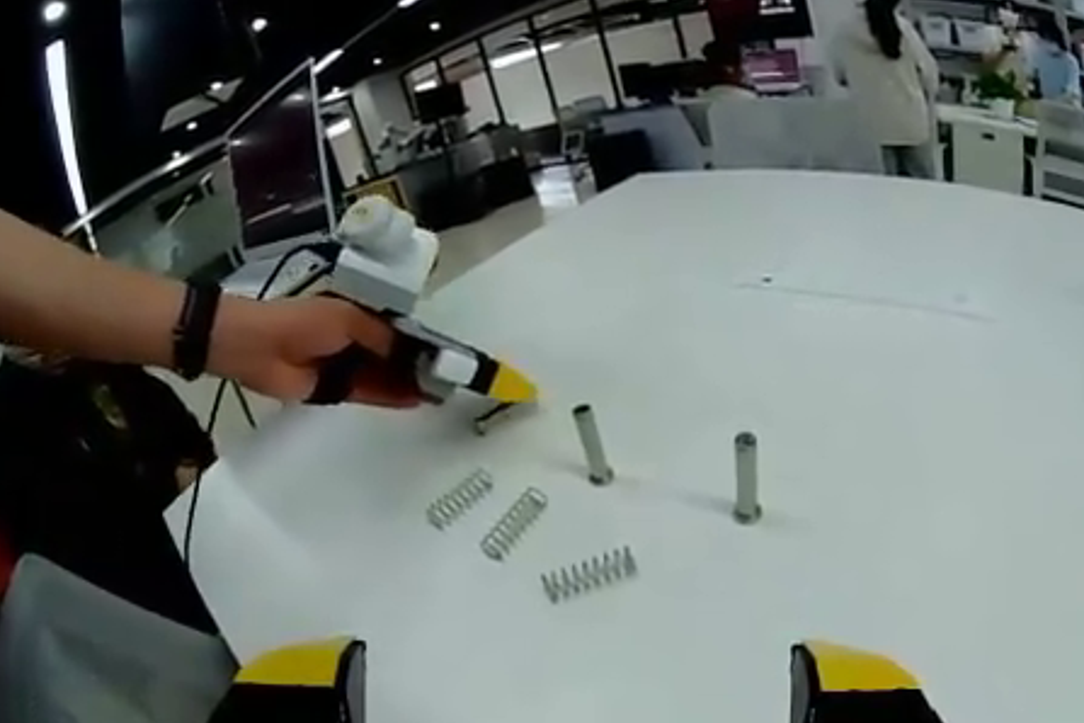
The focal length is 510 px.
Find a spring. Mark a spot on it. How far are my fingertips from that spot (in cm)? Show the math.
Where the fingertips would meet: pixel (583, 662), depth ≈ 12.5 cm
Spring: pixel (609, 568), depth ≈ 28.0 cm
Forward = object depth - fingertip depth = 28.0 - 12.5 = 15.5 cm
Right of the fingertips ≈ 1.9 cm
Down from the fingertips ≈ 1.7 cm
Total distance = sqrt(forward^2 + right^2 + down^2) = sqrt(15.5^2 + 1.9^2 + 1.7^2) = 15.7 cm
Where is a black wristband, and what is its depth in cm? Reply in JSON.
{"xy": [195, 326], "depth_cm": 25.7}
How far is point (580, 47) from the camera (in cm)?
462.7
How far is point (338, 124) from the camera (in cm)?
467.9
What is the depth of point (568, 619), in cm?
26.2
